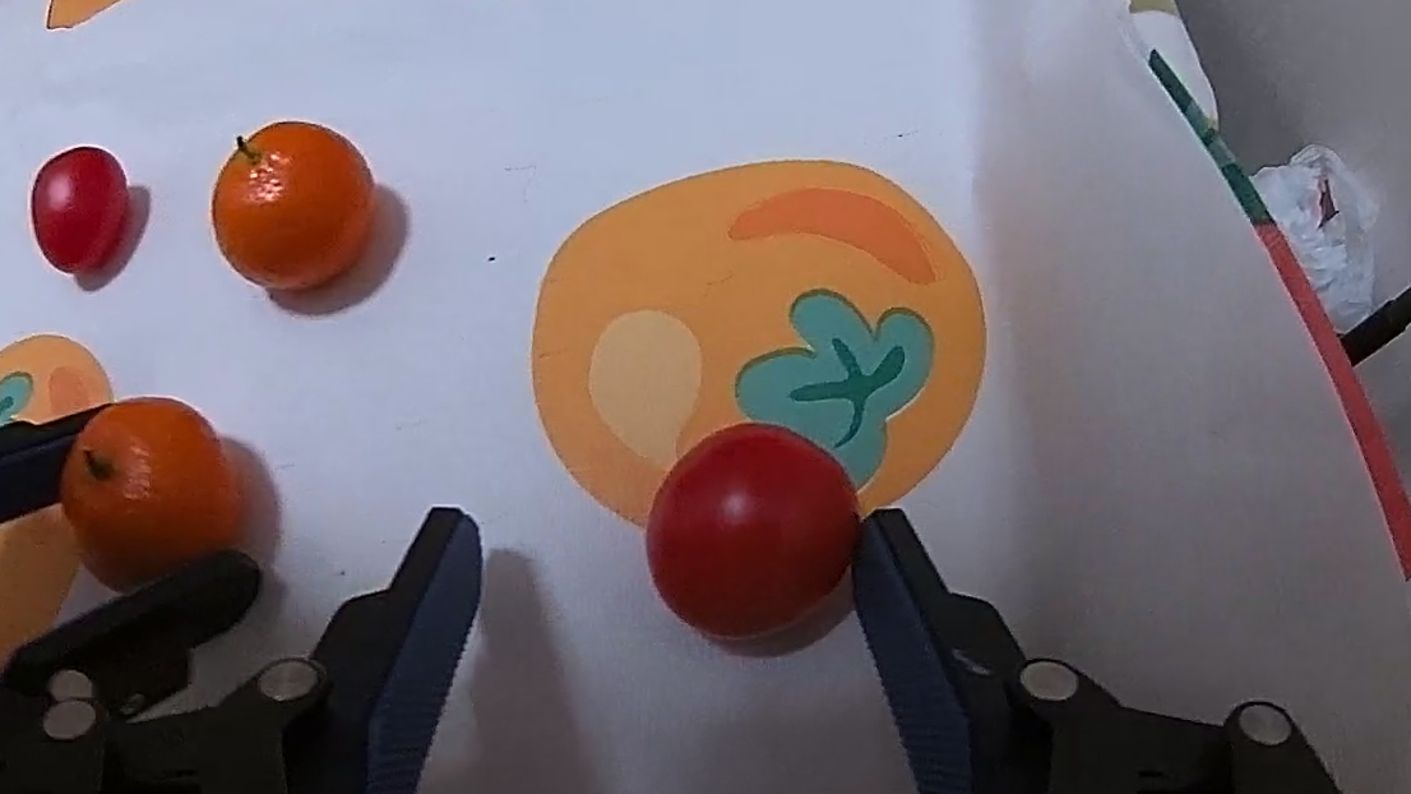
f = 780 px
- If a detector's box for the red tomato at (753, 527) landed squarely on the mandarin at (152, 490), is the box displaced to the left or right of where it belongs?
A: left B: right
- A
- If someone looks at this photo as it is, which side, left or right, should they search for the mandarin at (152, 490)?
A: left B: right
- A
